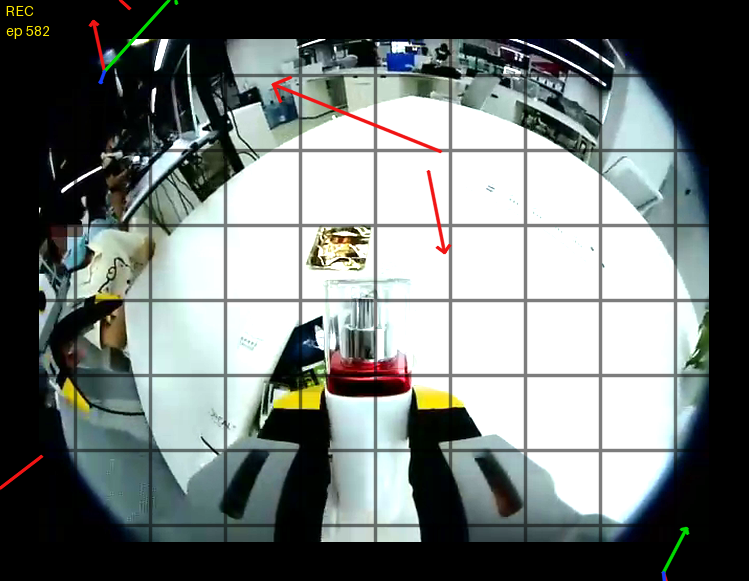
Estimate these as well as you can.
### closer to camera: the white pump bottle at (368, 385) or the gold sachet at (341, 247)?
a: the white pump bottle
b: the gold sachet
a

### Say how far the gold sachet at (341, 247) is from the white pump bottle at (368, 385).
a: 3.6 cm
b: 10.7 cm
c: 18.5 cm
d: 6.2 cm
c

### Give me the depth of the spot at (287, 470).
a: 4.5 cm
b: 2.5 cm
a

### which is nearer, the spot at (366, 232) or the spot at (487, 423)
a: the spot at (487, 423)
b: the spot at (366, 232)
a

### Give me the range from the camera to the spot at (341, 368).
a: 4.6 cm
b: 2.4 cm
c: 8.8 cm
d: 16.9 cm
c

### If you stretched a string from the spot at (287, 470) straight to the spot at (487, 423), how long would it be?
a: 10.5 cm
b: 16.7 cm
b

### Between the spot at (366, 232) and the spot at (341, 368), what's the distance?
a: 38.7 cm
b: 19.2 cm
b

